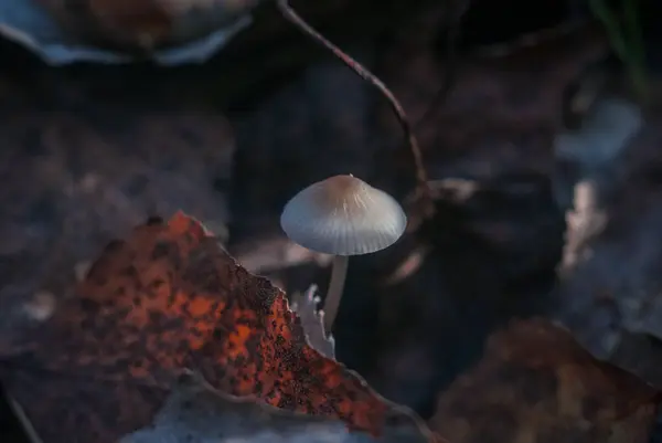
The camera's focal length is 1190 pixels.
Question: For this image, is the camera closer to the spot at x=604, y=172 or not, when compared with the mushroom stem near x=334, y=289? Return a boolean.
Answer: False

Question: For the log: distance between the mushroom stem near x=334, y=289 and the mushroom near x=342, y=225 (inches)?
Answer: 0.5

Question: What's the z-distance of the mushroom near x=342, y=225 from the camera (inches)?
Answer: 5.4

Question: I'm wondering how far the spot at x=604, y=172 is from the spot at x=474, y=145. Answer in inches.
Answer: 0.8

